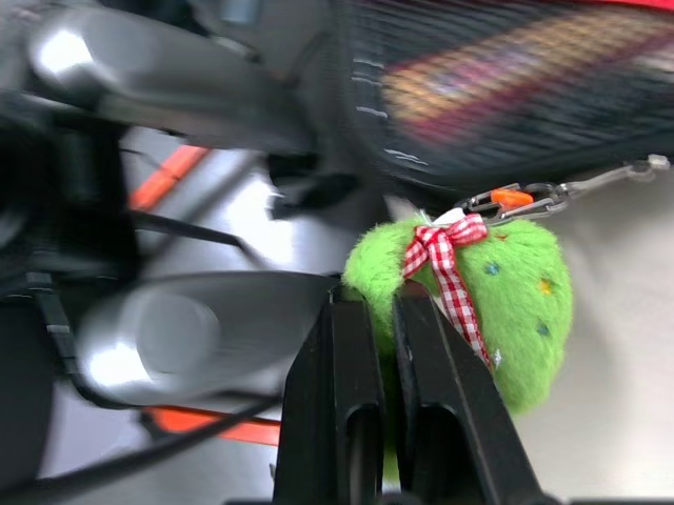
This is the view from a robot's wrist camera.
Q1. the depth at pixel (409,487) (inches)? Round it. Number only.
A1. 3

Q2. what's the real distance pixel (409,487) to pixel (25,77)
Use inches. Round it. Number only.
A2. 14

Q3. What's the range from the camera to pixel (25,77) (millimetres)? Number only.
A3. 295

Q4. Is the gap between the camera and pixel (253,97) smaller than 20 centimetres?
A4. Nope

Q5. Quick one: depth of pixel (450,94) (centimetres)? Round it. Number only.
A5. 13

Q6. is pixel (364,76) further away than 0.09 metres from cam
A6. Yep

